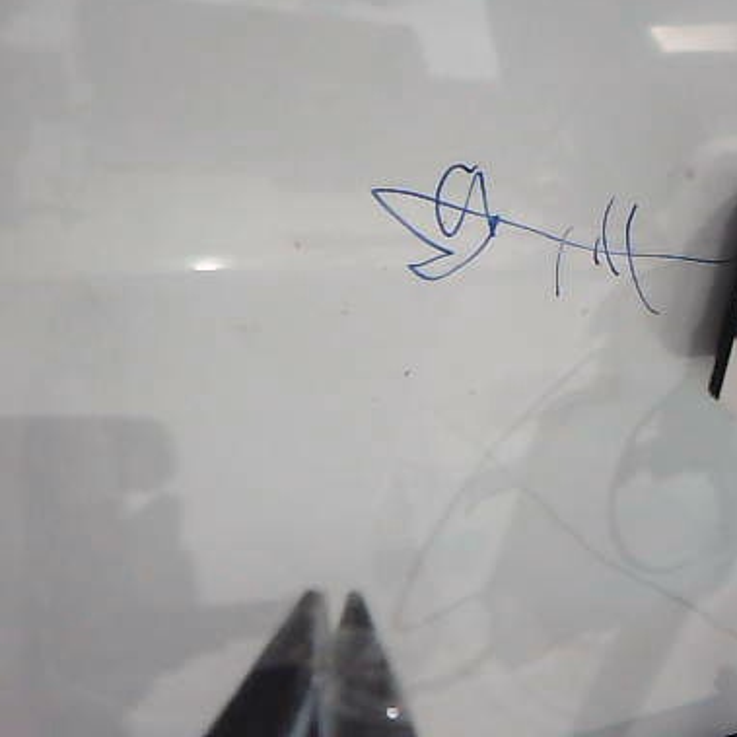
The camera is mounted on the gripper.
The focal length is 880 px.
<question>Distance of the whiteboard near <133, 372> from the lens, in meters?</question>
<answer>0.352 metres</answer>
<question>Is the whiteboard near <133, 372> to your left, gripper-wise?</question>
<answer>yes</answer>
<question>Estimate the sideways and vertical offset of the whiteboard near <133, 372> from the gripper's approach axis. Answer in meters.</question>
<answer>left: 0.107 metres / down: 0.126 metres</answer>
